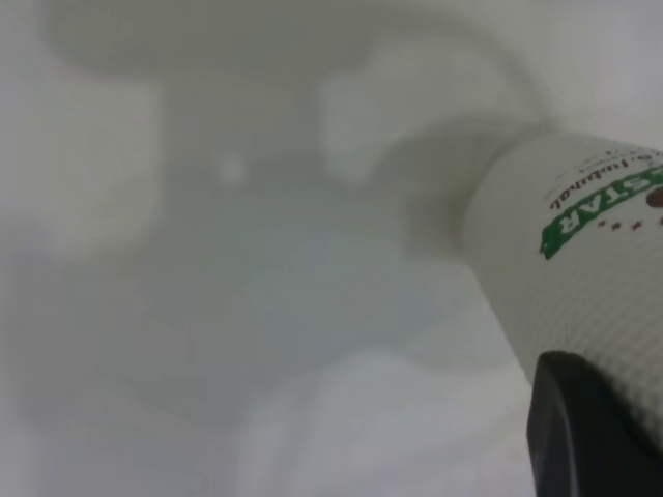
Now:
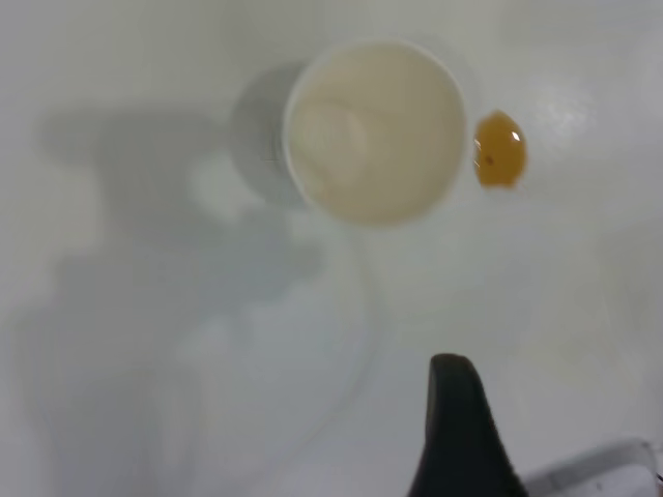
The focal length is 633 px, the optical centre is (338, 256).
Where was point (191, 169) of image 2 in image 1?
[269, 228]
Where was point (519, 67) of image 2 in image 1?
out of view
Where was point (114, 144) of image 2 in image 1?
[134, 176]
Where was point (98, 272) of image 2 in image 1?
[89, 397]
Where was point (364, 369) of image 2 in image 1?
out of view
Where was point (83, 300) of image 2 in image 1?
[58, 441]
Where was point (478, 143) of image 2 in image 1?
out of view
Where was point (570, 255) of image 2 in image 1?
out of view
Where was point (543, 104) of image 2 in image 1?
out of view
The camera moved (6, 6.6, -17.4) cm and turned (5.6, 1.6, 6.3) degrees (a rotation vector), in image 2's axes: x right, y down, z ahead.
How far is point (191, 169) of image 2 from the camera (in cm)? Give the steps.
Match in image 1: (269, 228)
Lens distortion: small
With the camera's turn undone = (269, 228) rotated by (-5.6, -1.6, -6.3) degrees = (252, 299)
Shift in y = 299 - 169 = 130 px
Pixels from centre = 299 - 256 = 43 px
Depth = (focal length × move down - pixels from centre × move ahead) / shift = (633 × 6.6 - 43 × (-17.4)) / 130 = (4177.8 - (-748.2)) / 130 = 4926 / 130 = 37.9 cm
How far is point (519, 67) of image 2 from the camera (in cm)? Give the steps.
Match in image 1: out of view, so can't triangulate
Depth by eye ≈ 42.8 cm
